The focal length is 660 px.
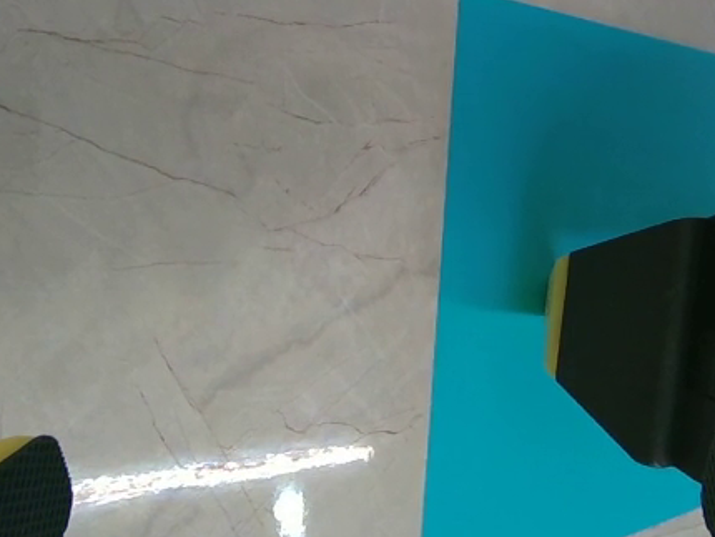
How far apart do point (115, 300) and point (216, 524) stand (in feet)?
0.208

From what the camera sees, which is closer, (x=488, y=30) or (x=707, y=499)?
(x=707, y=499)

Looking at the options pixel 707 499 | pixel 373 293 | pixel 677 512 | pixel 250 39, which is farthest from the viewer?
pixel 677 512

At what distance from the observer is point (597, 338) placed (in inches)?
6.76

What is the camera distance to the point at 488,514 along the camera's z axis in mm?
217

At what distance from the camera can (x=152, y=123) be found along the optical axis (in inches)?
5.65

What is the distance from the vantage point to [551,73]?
20.1cm

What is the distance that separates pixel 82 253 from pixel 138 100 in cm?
3.5

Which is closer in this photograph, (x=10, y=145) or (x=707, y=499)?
(x=707, y=499)

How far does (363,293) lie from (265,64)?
6.5cm

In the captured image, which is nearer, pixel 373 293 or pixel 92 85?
pixel 92 85

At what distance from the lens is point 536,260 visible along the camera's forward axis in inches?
8.28

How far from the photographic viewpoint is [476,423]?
0.682 ft

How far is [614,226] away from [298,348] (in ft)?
0.412

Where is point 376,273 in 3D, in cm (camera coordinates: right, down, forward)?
(0.5, 0.1, 18.0)

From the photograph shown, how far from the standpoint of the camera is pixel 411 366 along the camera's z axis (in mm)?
191

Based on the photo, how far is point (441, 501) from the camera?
205 millimetres

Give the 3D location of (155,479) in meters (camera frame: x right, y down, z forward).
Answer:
(-0.047, 0.049, 0.157)

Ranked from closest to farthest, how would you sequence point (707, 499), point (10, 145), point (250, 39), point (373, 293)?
point (707, 499), point (10, 145), point (250, 39), point (373, 293)

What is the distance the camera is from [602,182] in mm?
222

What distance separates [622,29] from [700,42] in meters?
0.047

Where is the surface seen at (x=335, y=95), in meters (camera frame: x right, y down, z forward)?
(-0.006, -0.044, 0.165)

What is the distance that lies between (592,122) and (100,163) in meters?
0.156
